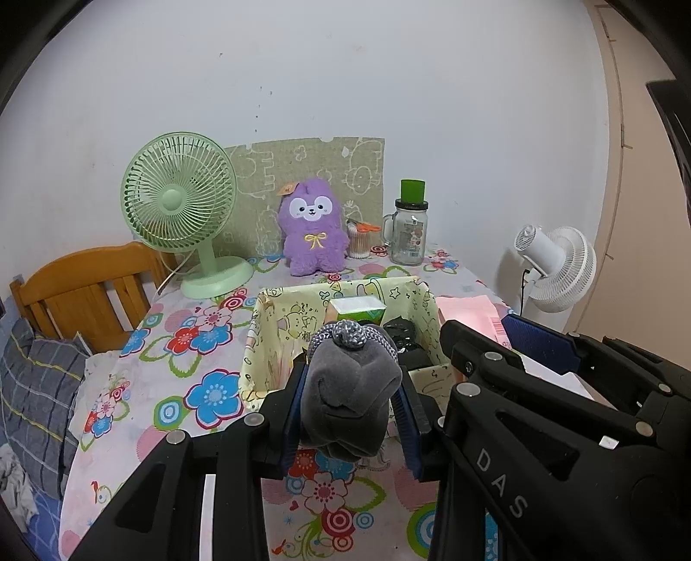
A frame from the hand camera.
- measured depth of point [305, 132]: 52cm
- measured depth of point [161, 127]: 41cm
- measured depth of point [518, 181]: 66cm
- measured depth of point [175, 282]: 54cm
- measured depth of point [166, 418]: 24cm
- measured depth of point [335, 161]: 57cm
